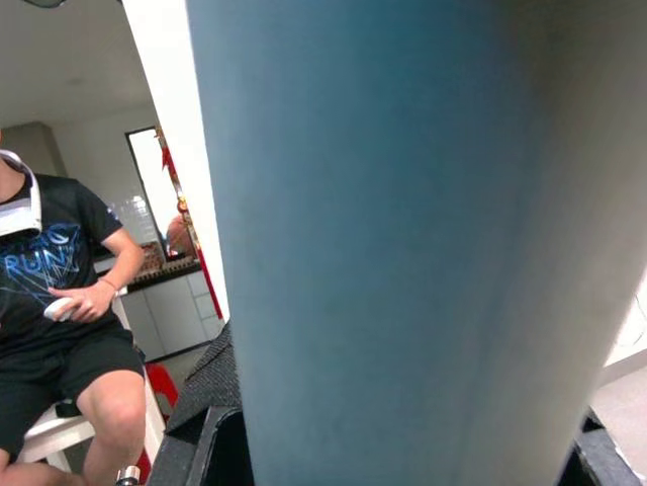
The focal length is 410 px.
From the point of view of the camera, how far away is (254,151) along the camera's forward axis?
6.0 centimetres

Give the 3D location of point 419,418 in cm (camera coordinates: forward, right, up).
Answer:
(6.4, 1.5, -2.8)

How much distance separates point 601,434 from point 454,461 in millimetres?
25

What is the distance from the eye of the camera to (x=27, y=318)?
1.00m

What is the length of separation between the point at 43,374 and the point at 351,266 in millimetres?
1264

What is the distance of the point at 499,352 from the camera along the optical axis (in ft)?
0.19

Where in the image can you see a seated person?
[60, 313]

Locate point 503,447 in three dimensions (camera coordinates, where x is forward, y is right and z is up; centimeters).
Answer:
(6.5, 2.9, -3.3)

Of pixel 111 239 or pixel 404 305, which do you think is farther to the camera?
pixel 111 239

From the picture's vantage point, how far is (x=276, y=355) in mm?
64

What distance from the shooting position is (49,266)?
101.5 centimetres

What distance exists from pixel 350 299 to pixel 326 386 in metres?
0.01

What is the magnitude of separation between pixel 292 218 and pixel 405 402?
0.108 feet

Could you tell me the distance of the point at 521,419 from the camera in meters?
0.06

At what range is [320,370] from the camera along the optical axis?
0.06 m

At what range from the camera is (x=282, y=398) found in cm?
6.6
